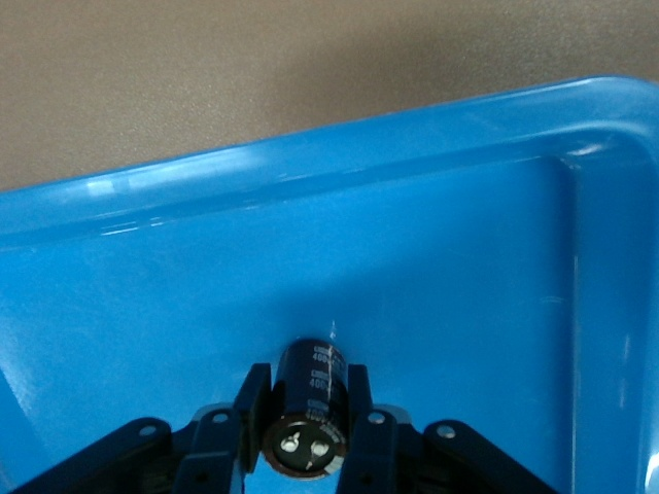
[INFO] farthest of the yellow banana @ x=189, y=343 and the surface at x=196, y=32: No yellow banana in view.
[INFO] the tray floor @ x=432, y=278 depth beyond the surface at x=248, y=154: 4.6 cm.
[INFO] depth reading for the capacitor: 13.7 cm.
